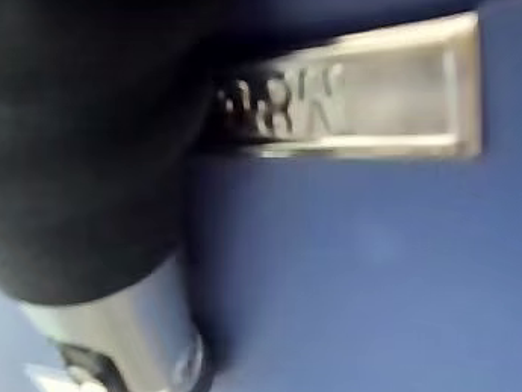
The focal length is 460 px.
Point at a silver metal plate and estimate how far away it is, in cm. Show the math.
Location: (392, 91)
Edges: (217, 85), (478, 85)
Apparent size = 478 - 217 = 261 px
True size: about 3.8 cm
Depth = focal length * true size / apparent size = 460 * 3.8 / 261 = 6.7 cm
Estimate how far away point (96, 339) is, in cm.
8.7
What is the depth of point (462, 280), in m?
0.070
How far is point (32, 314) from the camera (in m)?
0.085
